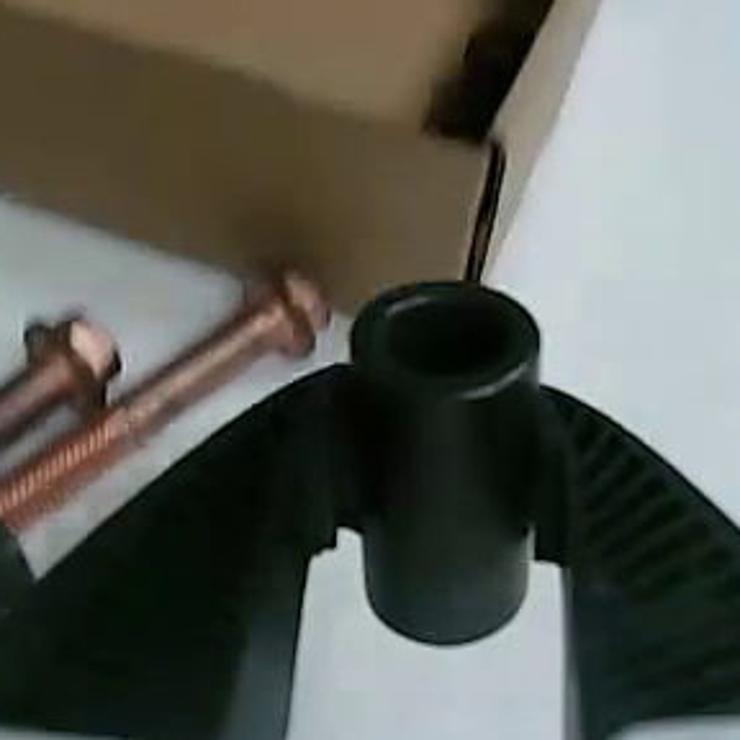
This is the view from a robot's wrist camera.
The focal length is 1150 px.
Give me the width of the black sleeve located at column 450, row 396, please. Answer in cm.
1.8 centimetres
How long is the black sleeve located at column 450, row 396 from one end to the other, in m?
0.042 metres
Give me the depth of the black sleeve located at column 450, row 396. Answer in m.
0.113 metres
